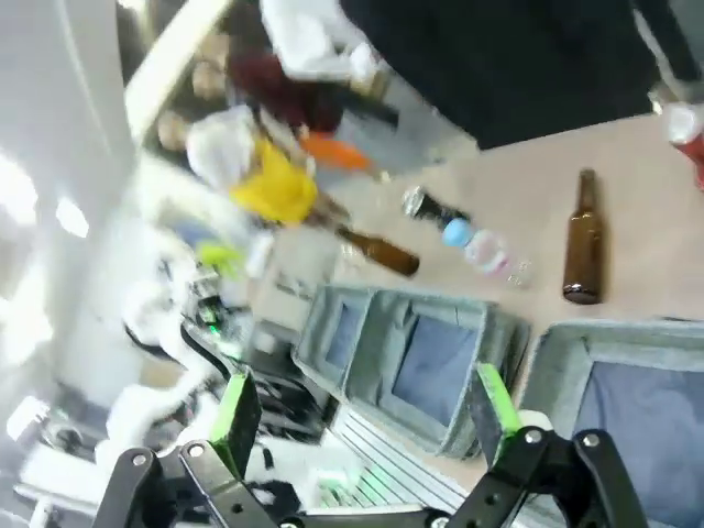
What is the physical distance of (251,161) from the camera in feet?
8.238

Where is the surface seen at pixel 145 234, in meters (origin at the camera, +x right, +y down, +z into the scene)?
(-2.648, -0.467, 4.643)

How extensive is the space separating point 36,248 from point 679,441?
372.1 centimetres

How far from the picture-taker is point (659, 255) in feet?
1.267

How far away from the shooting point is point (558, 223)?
554mm

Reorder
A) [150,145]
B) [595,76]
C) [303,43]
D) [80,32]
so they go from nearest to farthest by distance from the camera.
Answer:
1. [595,76]
2. [303,43]
3. [80,32]
4. [150,145]

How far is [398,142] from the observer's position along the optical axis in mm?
2091

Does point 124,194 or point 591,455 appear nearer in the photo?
point 591,455

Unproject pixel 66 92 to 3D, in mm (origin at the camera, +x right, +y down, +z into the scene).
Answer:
(-2063, -1286, 2149)

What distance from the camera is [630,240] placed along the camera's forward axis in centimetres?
43.1

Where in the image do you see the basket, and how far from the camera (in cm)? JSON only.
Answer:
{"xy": [550, 345], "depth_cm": 42.6}

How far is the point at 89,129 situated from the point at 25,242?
116.9 cm

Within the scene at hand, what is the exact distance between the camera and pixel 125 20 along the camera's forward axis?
2.707 meters

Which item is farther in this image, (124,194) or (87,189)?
(124,194)

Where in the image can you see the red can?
(691, 149)

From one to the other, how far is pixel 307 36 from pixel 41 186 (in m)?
2.541

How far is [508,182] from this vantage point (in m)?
0.686

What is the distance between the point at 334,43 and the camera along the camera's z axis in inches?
44.59

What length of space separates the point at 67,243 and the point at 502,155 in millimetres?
4006
